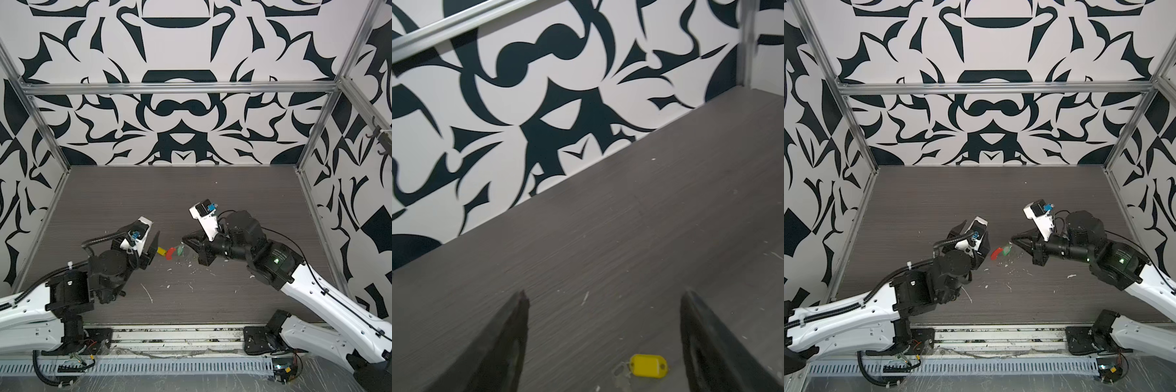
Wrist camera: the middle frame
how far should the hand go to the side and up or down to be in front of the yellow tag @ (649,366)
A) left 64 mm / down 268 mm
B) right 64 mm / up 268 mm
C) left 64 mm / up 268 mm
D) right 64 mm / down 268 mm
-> D
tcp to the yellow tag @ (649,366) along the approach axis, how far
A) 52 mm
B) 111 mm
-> B
